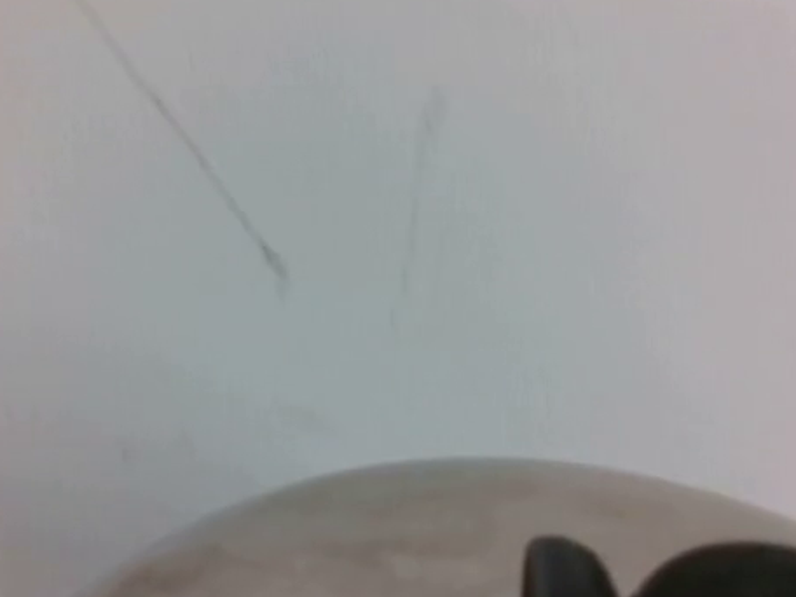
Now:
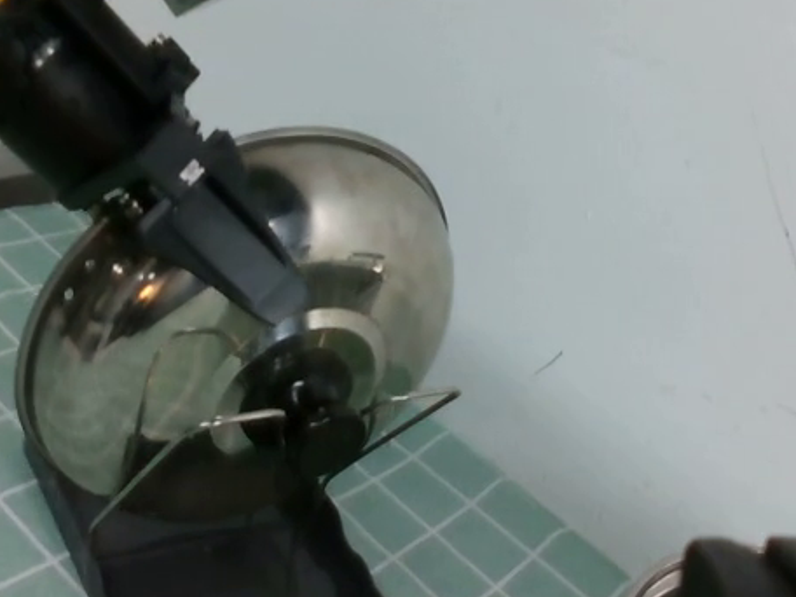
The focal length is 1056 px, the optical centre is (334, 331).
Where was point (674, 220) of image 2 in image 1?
[21, 217]
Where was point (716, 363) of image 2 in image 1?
[178, 422]
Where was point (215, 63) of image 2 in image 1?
out of view
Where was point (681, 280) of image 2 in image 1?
[74, 309]
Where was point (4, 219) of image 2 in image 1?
out of view
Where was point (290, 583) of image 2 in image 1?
out of view
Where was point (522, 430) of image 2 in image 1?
out of view
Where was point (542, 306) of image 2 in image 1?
out of view
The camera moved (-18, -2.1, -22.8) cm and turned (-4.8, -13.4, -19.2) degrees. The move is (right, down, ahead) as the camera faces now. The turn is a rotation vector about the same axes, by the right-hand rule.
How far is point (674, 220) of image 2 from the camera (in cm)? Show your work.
Match in image 1: (21, 217)
Lens distortion: small
Without the rotation = (21, 217) rotated by (4.8, 13.4, 19.2) degrees = (337, 79)
Disparity in x = 337 - 674 = -337 px
Pixels from centre = 337 - 334 = 3 px
Depth = (focal length · move right - pixels from centre · move ahead) / disparity = (1056 · (-18) - 3 · (-22.8)) / (-337) = (-19008 - (-68.4)) / (-337) = -18939.6 / (-337) = 56.2 cm
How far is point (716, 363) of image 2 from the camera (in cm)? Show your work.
Match in image 1: (178, 422)
Lens distortion: small
Without the rotation = (178, 422) rotated by (4.8, 13.4, 19.2) degrees = (416, 319)
Disparity in x = 416 - 716 = -300 px
Pixels from centre = 416 - 334 = 82 px
Depth = (focal length · move right - pixels from centre · move ahead) / disparity = (1056 · (-18) - 82 · (-22.8)) / (-300) = (-19008 - (-1869.6)) / (-300) = -17138.4 / (-300) = 57.1 cm
